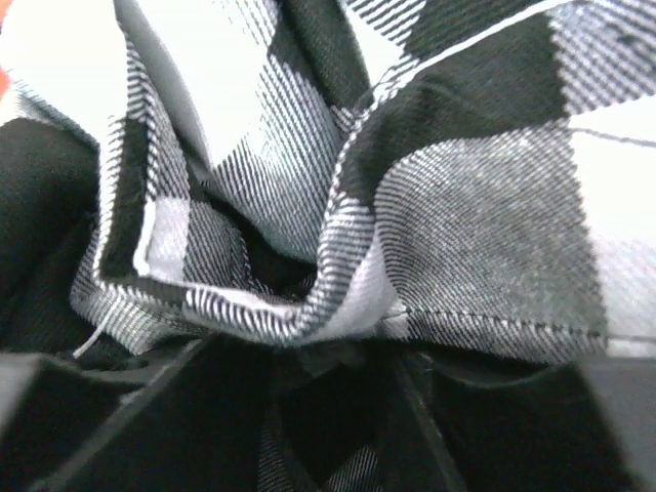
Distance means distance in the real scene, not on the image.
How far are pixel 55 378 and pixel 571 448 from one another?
5.0 centimetres

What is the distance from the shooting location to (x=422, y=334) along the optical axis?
0.283 feet

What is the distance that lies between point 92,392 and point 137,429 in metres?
0.011

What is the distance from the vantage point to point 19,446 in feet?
0.104

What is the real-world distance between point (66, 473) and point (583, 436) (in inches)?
1.94

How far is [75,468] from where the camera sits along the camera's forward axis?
0.125 feet

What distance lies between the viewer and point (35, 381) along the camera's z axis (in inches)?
1.30

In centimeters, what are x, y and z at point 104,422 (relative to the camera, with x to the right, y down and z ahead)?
(-2.4, 2.0, 4.4)

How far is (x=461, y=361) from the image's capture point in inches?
3.14

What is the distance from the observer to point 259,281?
0.106 m

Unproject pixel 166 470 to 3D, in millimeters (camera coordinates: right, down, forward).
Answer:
(-22, 32, 55)

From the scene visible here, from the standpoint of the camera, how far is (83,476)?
0.130ft

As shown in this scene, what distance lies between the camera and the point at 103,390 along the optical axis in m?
0.041
